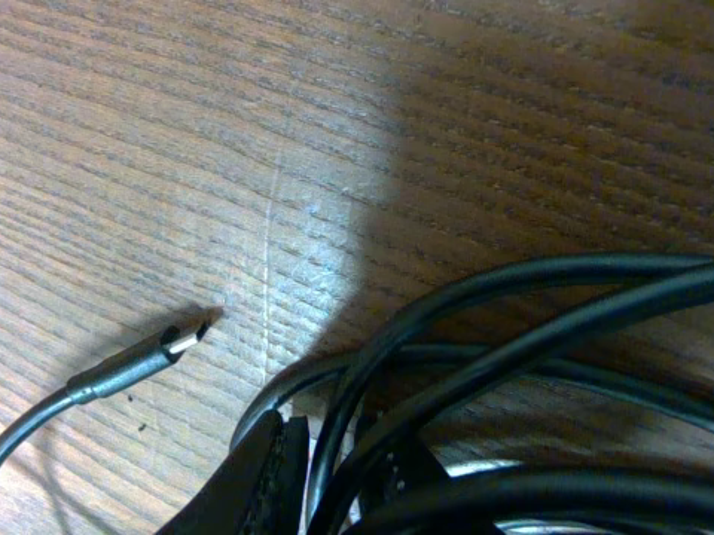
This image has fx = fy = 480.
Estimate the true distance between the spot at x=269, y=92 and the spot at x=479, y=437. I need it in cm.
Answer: 7.2 centimeters.
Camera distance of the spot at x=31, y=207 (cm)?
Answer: 10.4 centimeters.
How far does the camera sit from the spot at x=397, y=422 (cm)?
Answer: 8.3 centimeters.
